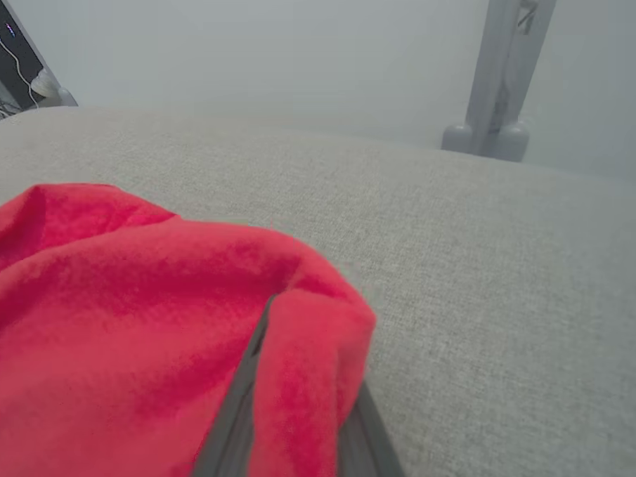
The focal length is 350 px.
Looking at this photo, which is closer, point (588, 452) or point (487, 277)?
point (588, 452)

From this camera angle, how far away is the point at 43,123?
16.52 inches

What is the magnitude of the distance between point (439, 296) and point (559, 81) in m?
0.432

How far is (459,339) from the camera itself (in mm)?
157

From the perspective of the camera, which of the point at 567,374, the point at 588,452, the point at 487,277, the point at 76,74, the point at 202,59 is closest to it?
the point at 588,452

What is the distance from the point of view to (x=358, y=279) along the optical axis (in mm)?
186

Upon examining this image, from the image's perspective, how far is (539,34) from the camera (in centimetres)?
43.7

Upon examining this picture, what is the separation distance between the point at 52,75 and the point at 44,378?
3.449 ft

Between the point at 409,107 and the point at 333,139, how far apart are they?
29.8 cm

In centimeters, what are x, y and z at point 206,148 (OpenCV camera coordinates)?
(-10.1, -8.1, 31.4)

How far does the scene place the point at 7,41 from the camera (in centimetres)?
135.1

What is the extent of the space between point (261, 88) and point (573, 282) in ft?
1.952

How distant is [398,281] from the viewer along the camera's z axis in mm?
183

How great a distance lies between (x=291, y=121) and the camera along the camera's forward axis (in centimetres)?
66.0

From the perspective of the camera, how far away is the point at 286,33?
1.825 ft

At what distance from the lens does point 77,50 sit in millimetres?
769

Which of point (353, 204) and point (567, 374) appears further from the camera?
point (353, 204)

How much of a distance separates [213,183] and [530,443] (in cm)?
24.3

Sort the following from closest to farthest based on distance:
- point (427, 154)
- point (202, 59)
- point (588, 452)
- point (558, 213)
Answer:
point (588, 452)
point (558, 213)
point (427, 154)
point (202, 59)

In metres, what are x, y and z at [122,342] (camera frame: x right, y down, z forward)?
(-0.082, 0.043, 0.136)

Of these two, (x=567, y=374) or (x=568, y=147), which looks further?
(x=568, y=147)

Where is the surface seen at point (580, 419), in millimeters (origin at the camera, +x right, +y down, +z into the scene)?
(100, 69, 130)

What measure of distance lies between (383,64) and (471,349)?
480 millimetres
